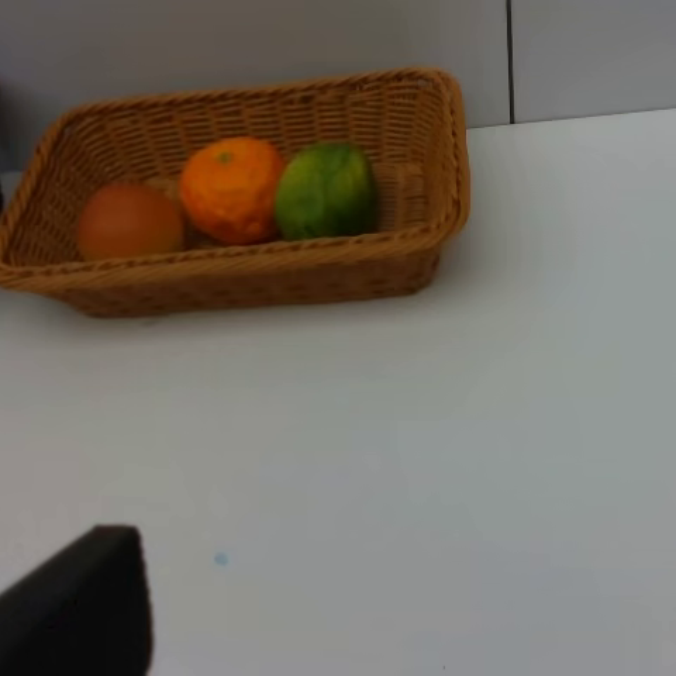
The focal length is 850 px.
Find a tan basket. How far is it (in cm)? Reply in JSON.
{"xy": [403, 116], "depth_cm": 61.8}
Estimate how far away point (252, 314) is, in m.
0.552
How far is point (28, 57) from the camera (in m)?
0.611
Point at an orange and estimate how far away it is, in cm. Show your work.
Location: (228, 182)
Endpoints: (179, 183), (275, 195)
Size in the image = √((275 − 179)² + (195 − 183)²) = 97 px
Real size ≈ 6.5 cm
Depth = focal length × real size / size in the image = 850 × 6.5 / 97 = 57.0 cm
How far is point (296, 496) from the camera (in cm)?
45.1
